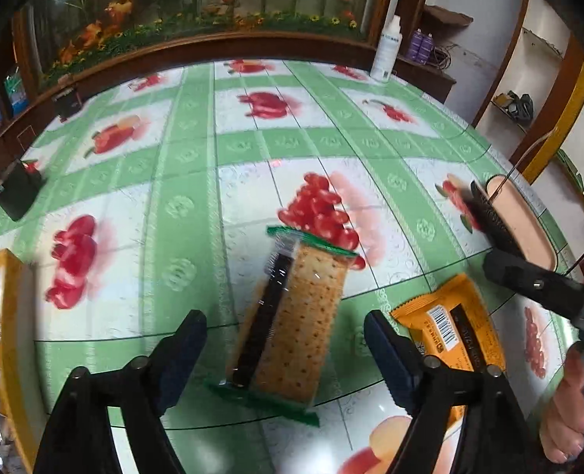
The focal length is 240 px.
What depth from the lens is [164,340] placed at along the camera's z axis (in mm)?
79

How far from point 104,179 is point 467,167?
465mm

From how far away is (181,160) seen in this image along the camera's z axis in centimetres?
20.2

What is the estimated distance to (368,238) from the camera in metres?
0.176

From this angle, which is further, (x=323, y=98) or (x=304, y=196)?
(x=323, y=98)

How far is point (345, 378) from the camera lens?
11.8cm

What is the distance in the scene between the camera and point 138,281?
134mm

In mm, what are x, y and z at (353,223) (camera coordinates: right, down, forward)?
(48, -11, 181)

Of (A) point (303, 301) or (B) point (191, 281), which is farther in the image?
(B) point (191, 281)

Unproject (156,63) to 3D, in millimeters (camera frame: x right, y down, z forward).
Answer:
(-526, -695, 642)

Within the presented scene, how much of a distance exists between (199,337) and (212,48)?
1024 millimetres

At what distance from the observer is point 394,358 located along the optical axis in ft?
0.240

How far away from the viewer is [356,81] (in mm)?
392

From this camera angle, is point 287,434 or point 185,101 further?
point 185,101

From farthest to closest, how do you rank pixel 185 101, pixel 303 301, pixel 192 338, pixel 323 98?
1. pixel 323 98
2. pixel 185 101
3. pixel 303 301
4. pixel 192 338

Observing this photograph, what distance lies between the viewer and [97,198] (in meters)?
0.167

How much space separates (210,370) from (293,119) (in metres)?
0.266

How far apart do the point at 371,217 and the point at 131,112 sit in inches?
13.87

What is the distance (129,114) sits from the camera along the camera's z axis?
0.255 metres

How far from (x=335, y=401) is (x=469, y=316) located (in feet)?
0.360

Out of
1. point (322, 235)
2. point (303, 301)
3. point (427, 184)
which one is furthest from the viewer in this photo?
point (427, 184)

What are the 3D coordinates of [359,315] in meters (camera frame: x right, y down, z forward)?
(0.043, 0.049, 0.141)
